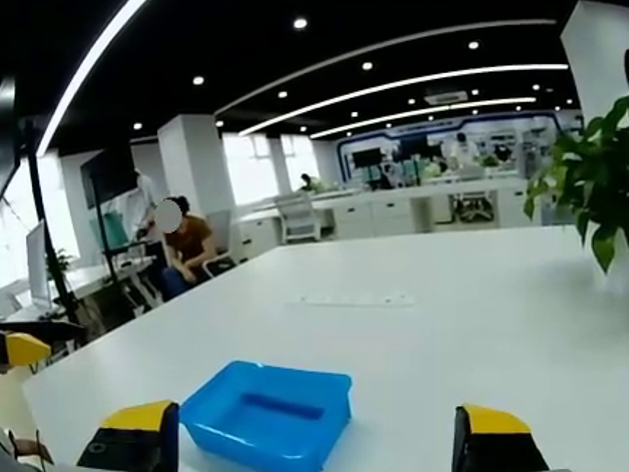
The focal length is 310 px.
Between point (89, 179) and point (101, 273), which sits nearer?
point (89, 179)

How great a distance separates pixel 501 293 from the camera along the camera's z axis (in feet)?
1.606

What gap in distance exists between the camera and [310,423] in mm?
293

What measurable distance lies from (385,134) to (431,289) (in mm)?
5414

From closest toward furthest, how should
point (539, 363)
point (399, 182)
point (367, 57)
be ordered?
point (539, 363)
point (367, 57)
point (399, 182)

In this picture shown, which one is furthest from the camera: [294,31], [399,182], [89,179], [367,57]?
[399,182]

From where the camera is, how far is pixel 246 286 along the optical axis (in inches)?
34.71

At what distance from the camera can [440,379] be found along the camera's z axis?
1.051 ft

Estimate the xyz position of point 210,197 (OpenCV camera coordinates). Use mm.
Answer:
(-1446, -552, 4099)

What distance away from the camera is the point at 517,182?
2.119 meters

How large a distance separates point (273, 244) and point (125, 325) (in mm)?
2715

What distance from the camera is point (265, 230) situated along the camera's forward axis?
3428mm

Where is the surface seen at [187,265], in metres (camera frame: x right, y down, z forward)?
(-0.941, 0.210, 2.128)

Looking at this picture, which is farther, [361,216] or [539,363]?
[361,216]

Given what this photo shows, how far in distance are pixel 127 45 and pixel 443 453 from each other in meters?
3.205

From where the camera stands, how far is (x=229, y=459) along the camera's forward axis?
0.250 m

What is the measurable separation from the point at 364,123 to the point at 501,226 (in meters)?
3.626

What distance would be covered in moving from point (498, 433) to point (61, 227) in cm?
451.0

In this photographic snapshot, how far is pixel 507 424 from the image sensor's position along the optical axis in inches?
3.86

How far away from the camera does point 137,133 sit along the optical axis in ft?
13.018

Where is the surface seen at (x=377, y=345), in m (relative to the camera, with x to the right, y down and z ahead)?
(0.096, 0.164, 0.434)

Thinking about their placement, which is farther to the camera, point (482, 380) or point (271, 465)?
point (482, 380)

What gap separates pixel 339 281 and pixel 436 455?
54.9cm
